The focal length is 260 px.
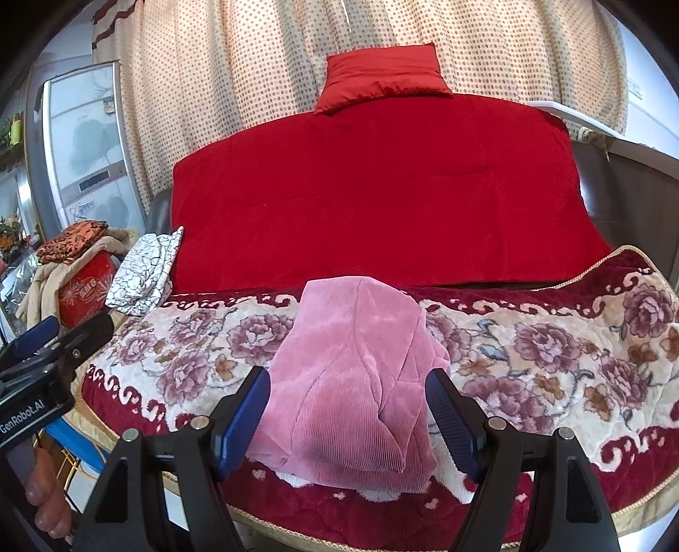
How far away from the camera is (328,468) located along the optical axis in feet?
0.741

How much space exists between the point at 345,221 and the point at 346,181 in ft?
0.366

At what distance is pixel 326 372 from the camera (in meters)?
0.271

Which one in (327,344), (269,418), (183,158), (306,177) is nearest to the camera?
(269,418)

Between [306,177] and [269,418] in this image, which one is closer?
[269,418]

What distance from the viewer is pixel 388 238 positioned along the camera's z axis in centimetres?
61.2

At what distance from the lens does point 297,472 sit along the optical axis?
248 mm

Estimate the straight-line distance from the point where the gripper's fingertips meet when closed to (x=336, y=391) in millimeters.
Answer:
126

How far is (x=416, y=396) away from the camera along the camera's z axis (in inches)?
10.35

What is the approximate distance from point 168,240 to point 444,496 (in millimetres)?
1084

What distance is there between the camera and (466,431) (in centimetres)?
7.3

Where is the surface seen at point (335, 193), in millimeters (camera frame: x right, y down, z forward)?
(-24, -278, 652)

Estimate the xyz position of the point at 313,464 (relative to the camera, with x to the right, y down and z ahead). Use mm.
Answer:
(-32, 172, 230)

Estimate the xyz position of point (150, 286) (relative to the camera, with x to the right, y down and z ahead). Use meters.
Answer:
(-0.651, -0.040, 0.702)

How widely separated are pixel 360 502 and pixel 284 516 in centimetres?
9.8

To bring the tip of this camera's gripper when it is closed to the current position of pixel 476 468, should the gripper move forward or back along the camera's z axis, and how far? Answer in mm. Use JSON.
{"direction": "back", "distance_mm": 67}

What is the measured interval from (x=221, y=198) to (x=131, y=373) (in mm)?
605

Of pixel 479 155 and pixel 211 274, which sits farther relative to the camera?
pixel 211 274

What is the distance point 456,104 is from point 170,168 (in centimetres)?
129.4

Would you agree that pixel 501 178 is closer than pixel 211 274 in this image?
Yes

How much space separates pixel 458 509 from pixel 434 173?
2.194 feet

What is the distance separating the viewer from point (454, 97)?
52.8 centimetres

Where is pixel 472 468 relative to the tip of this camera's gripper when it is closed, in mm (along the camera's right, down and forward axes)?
(40, 19, -66)

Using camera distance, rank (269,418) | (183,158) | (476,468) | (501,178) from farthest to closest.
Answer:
(183,158) > (501,178) > (269,418) > (476,468)

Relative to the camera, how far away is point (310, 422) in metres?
0.222

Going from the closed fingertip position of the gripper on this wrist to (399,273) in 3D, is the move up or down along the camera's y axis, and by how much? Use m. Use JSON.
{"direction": "up", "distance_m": 0.097}

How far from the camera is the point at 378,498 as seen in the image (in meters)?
0.228
